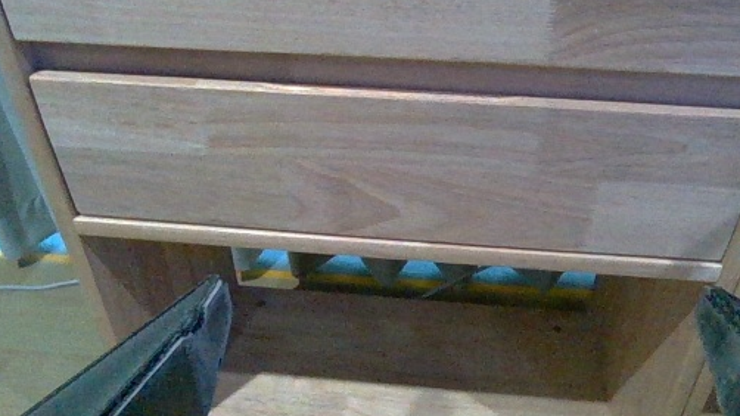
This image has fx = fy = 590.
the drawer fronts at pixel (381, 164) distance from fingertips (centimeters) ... 34.8
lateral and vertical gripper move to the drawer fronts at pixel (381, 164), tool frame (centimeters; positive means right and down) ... -3.0, 14.4
